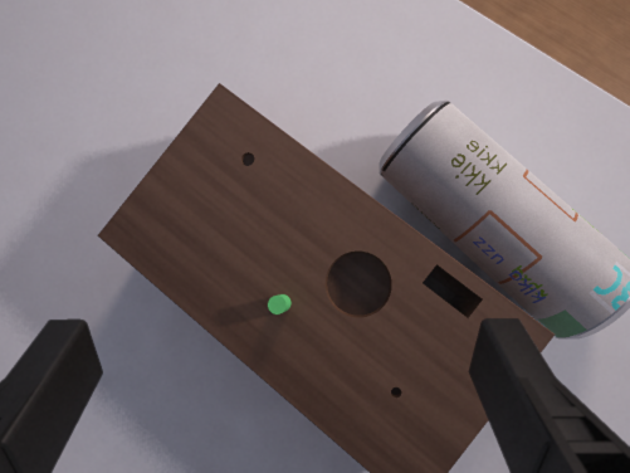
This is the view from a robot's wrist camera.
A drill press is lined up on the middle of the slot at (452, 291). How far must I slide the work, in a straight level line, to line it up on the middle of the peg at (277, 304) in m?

0.080 meters

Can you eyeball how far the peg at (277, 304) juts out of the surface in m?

0.015 meters

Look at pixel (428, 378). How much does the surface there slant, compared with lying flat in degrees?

0 degrees

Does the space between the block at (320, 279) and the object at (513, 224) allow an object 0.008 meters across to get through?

no

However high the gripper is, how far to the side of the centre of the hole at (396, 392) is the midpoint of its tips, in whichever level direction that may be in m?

0.050 meters

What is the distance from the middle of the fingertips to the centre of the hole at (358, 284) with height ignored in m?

0.023 meters

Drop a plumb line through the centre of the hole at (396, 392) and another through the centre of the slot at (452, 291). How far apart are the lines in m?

0.053 meters

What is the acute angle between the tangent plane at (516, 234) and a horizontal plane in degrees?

20 degrees

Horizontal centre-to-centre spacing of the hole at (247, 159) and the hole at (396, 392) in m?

0.133 meters

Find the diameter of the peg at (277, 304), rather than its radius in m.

0.008 meters

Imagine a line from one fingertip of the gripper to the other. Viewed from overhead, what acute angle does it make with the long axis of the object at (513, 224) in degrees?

45 degrees

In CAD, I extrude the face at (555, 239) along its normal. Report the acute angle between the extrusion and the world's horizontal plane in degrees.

87 degrees

